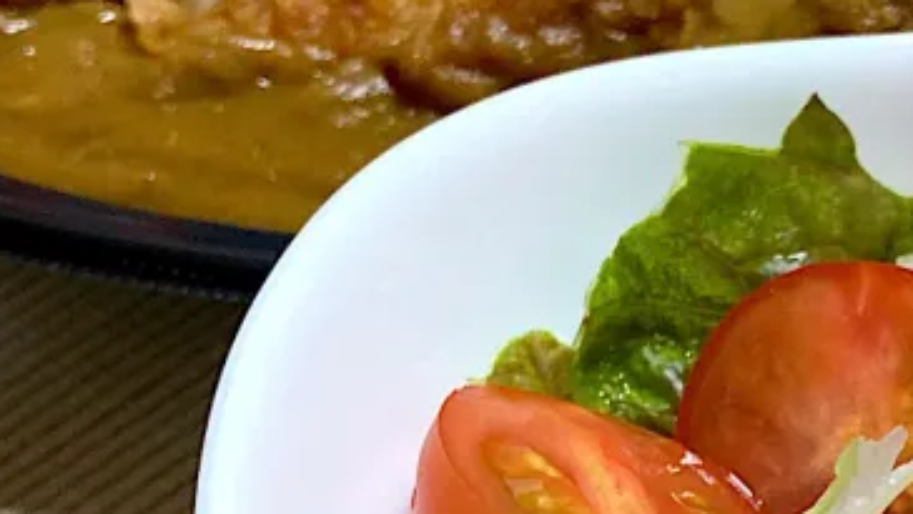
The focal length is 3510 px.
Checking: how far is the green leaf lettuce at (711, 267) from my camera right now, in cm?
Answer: That's 26.5 centimeters.
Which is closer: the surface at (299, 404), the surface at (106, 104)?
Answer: the surface at (299, 404)
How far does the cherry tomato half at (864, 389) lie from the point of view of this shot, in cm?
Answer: About 25.2 centimeters.
